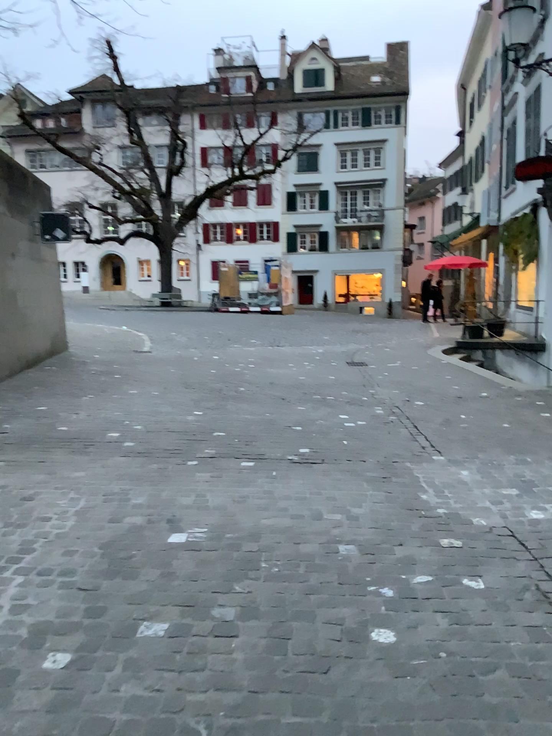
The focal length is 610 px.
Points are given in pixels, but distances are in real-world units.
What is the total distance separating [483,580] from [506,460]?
209 centimetres

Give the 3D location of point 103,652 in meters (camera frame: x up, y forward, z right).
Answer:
(-1.05, 2.19, -0.62)

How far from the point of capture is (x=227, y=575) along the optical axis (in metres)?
2.81

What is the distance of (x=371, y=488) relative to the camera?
13.3 ft

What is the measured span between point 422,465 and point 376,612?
220cm

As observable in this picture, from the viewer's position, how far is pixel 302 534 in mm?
3289

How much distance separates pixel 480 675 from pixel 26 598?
1817 millimetres

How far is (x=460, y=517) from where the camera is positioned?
3578 millimetres

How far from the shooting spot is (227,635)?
231 cm

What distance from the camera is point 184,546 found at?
311cm

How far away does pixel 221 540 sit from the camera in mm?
3189

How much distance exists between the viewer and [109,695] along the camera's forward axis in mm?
1964

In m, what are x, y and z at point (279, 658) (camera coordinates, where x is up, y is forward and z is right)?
(-1.07, 2.18, 0.01)

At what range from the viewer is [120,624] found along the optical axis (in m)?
2.37

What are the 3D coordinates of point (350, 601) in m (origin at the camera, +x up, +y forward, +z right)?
(-1.03, 2.61, 0.32)

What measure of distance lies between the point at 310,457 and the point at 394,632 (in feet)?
8.01
